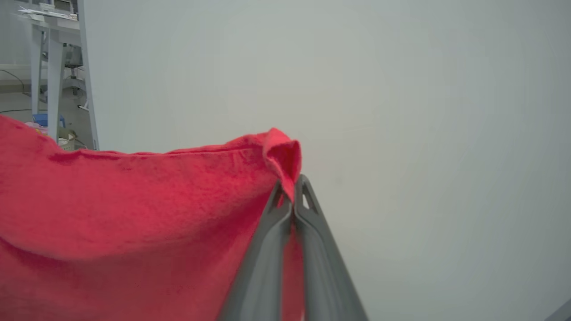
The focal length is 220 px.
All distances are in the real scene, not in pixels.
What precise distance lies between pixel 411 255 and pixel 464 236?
0.098 m

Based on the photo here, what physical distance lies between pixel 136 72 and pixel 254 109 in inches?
13.06

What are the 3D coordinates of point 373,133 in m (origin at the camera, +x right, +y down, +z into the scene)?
(0.153, -0.044, 0.374)

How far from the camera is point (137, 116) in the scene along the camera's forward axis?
57.5 cm

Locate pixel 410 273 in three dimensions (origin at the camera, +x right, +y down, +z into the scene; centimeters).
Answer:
(25.8, 23.6, 44.1)

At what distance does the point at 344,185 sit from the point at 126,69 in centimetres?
59.0

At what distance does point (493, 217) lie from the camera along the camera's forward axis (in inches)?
13.72

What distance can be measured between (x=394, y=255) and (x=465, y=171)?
21.2 centimetres

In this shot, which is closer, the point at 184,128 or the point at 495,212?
the point at 495,212

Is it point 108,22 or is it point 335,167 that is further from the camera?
point 108,22

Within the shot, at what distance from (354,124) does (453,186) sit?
192mm

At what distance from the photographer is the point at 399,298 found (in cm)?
46.9

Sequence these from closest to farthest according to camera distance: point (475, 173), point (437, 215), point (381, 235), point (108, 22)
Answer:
point (475, 173) → point (437, 215) → point (381, 235) → point (108, 22)

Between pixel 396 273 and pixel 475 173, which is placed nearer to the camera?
pixel 475 173

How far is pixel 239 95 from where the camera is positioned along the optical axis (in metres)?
0.448

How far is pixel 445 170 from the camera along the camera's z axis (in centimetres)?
35.2

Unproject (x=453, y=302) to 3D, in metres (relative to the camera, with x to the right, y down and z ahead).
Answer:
(0.344, 0.294, 0.429)

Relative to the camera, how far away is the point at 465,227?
1.217 feet

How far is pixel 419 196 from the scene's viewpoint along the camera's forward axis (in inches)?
15.03

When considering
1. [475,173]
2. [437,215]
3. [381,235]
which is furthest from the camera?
[381,235]

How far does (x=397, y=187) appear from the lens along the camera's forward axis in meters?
0.390

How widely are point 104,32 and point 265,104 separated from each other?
0.465 meters

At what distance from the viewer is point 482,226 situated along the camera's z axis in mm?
360
